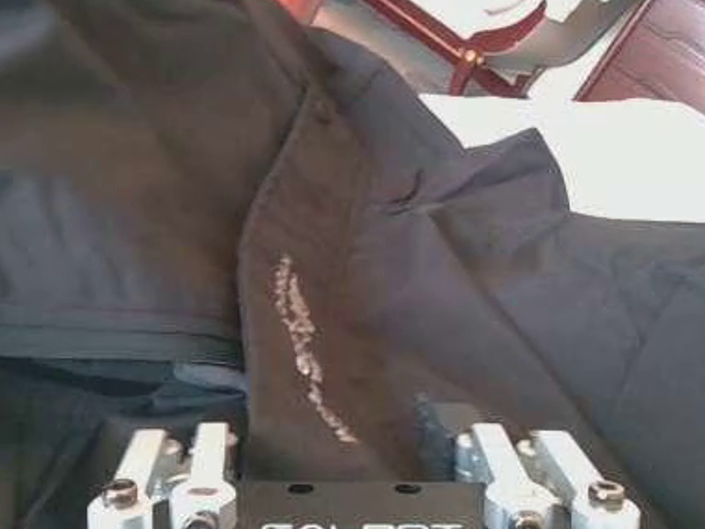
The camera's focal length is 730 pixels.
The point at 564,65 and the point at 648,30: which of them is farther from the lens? The point at 564,65
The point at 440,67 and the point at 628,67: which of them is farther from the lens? The point at 440,67
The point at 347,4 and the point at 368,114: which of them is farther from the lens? The point at 347,4
